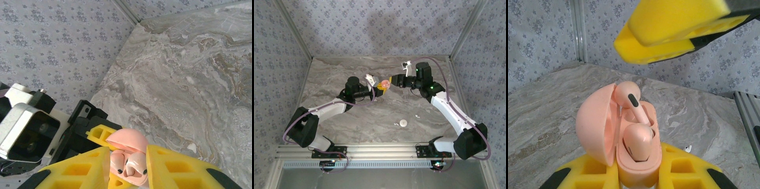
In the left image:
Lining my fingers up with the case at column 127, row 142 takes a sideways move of 0.1 centimetres to the left.
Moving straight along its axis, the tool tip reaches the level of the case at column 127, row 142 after 2.6 centimetres.
